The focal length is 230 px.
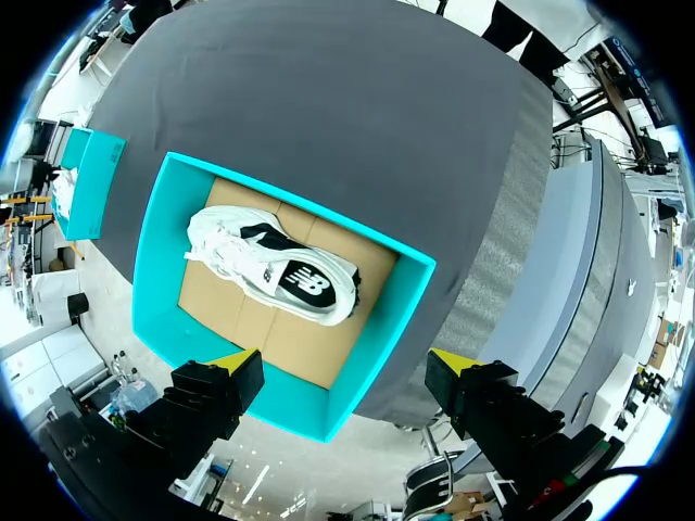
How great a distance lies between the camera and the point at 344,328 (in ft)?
1.239

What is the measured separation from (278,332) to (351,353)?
132 mm

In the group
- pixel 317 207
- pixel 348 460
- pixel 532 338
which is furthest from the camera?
pixel 348 460

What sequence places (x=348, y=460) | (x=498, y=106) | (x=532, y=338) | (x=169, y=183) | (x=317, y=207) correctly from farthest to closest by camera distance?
(x=348, y=460) > (x=532, y=338) > (x=498, y=106) > (x=169, y=183) > (x=317, y=207)

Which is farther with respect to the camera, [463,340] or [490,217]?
[463,340]

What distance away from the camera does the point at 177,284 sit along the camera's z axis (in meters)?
0.363

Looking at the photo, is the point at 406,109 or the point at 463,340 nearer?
the point at 406,109

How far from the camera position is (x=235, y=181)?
0.348m

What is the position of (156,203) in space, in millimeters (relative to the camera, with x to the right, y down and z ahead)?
(-268, -89, 235)

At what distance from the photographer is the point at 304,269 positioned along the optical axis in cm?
31.9

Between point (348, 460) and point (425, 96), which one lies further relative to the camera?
point (348, 460)

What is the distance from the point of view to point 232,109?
332 mm

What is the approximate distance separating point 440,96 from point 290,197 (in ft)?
1.198

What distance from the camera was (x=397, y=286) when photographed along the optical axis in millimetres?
299

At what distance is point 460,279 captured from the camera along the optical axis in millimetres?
369

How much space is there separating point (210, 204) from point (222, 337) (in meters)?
0.251

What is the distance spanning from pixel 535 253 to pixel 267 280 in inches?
20.13

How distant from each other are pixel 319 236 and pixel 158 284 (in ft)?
0.990

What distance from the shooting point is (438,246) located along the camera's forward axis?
0.361 m

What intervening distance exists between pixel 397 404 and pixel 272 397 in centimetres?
25.7

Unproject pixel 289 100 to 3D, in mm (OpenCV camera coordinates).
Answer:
(-103, -303, 331)

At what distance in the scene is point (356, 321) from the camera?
1.234ft

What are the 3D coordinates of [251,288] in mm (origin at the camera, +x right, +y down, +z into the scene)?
(-119, 28, 273)
